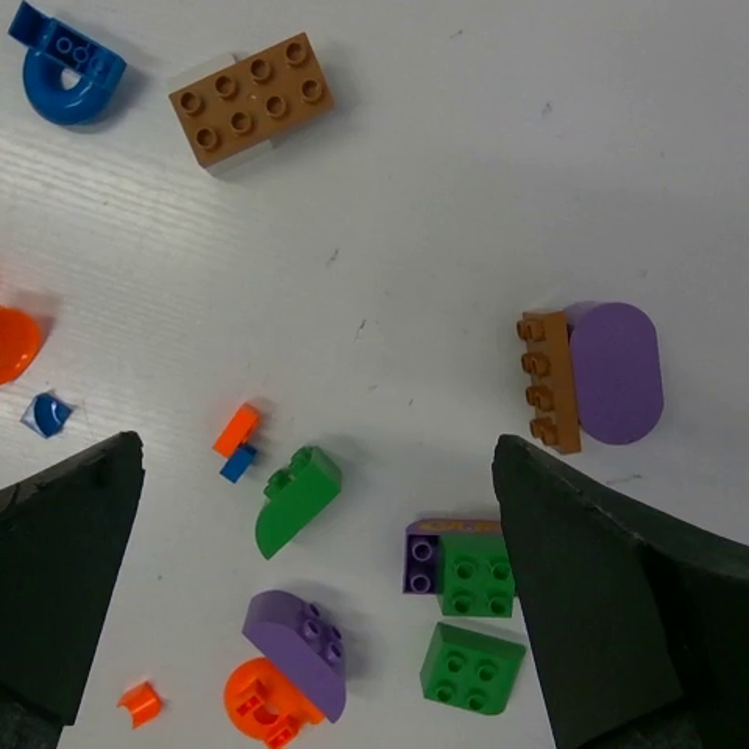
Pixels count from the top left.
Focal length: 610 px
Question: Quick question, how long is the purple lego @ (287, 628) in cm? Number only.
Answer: 5.9

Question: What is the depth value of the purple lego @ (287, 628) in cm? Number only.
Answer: 28.2

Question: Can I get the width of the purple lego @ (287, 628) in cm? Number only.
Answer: 3.3

